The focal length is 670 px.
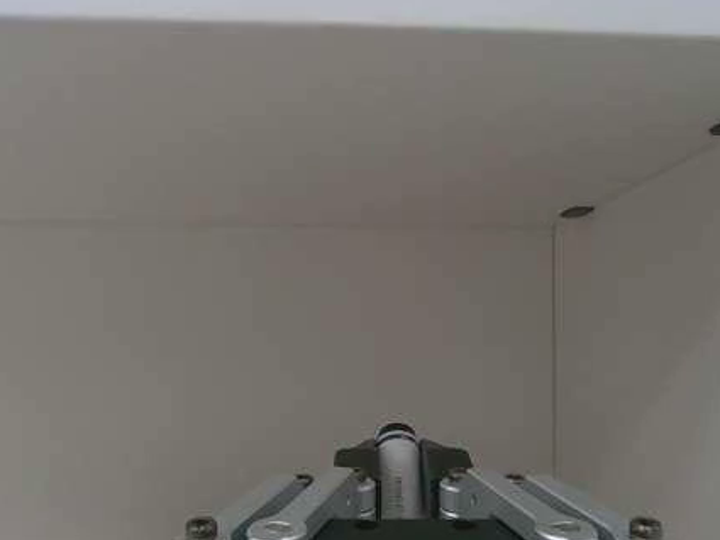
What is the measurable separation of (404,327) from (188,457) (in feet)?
0.447

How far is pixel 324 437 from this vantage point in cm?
35.9

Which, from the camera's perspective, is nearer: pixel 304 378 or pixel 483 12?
pixel 483 12

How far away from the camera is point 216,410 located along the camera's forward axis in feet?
1.168

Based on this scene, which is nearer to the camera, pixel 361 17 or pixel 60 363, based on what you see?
pixel 361 17

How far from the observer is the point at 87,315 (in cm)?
35.9

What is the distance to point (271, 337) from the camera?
0.361 m

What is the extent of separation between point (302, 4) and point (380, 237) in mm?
229

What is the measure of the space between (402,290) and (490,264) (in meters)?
0.051

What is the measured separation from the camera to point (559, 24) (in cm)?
14.6

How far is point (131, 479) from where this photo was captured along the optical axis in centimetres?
35.1

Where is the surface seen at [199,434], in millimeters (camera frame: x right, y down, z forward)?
(-87, 89, 354)

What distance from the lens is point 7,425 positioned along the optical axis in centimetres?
35.1

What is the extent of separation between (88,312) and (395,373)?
169 mm

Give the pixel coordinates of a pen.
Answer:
(397, 468)

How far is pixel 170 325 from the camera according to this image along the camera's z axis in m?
0.360

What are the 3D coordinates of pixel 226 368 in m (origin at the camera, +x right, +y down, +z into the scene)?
(-0.072, 0.054, 0.358)
